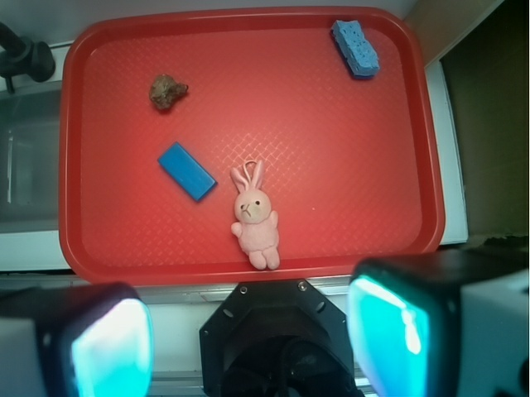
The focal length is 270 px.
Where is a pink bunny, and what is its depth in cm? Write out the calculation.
Location: (257, 227)
Edges: (235, 215), (278, 214)
Apparent size = sqrt((278 - 235)^2 + (215 - 214)^2) = 43 px
True size ≈ 4.0 cm
Depth = focal length * true size / apparent size = 270 * 4.0 / 43 = 25.1 cm
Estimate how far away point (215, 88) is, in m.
0.30
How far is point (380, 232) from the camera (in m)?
0.28
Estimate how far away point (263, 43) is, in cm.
30.0
